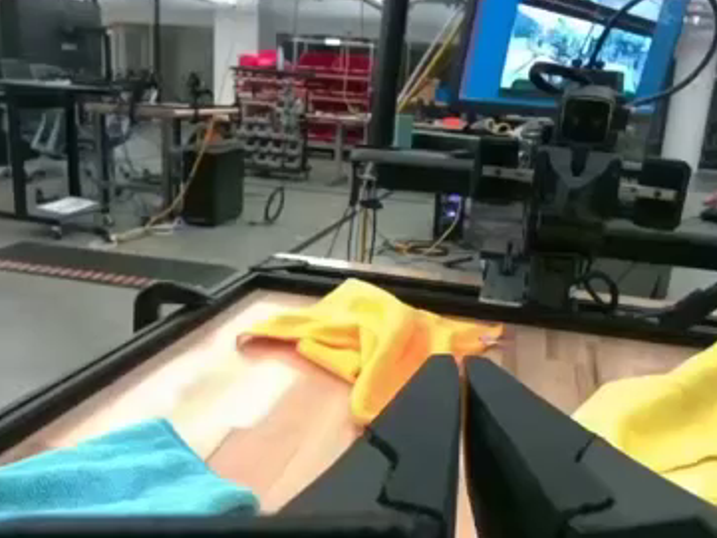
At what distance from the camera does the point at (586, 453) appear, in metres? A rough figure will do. 0.07 metres
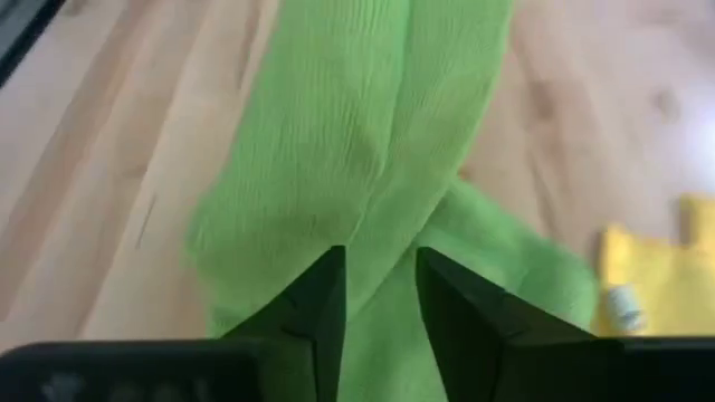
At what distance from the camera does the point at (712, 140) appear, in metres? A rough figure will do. 0.19 metres
